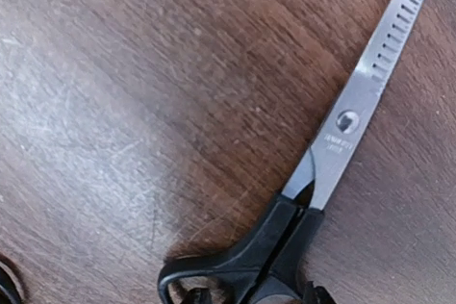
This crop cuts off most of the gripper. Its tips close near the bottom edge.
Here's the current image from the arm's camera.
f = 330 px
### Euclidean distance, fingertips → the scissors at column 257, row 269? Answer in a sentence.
The Euclidean distance from the gripper fingertips to the scissors at column 257, row 269 is 0.5 in.

